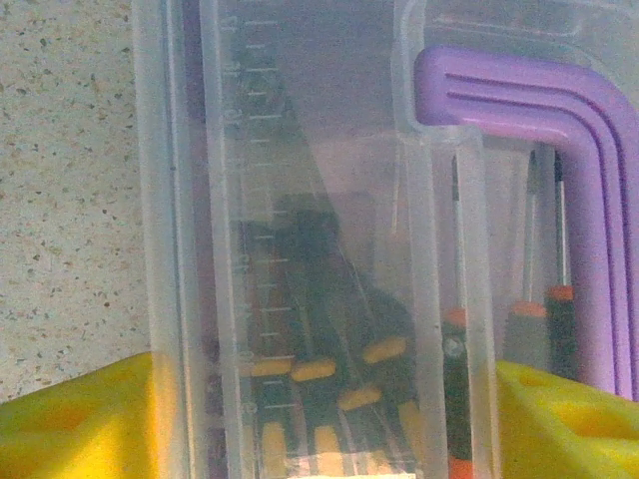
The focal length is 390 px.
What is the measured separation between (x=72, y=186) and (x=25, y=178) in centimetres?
2.0

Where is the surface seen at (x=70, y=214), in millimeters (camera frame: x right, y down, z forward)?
(-120, -12, 185)

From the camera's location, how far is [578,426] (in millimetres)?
62

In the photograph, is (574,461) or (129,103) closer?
(574,461)

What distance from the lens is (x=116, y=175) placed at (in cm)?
19.1

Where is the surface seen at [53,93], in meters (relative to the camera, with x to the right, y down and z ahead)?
(-0.128, -0.070, 0.184)

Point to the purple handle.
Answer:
(589, 200)

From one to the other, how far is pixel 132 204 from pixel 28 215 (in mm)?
46

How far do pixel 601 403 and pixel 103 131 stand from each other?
214 millimetres

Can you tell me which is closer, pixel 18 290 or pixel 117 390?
pixel 117 390

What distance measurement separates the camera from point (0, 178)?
179mm

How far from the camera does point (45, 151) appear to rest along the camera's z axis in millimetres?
183

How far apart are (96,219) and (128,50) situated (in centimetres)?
8.6

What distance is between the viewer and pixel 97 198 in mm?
188

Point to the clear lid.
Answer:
(329, 180)

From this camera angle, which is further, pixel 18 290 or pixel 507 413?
pixel 18 290

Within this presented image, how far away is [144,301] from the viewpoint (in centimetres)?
19.2

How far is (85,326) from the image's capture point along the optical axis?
0.612 feet

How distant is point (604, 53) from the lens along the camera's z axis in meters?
0.22
